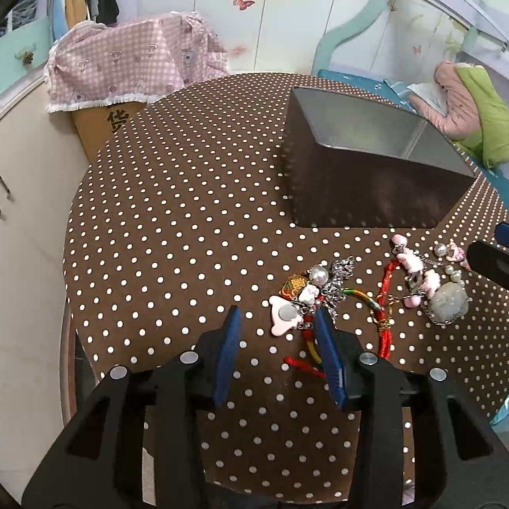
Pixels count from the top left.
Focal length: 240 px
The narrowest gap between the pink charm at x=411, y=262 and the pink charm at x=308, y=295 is 6.9cm.
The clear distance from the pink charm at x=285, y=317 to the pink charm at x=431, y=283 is 9.1cm.
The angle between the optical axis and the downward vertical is 31°.
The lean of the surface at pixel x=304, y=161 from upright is 3°.
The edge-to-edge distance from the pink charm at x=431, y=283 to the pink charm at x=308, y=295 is 8.1cm.
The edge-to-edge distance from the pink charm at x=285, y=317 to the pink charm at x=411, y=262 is 8.4cm.
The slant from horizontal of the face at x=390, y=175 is 90°.
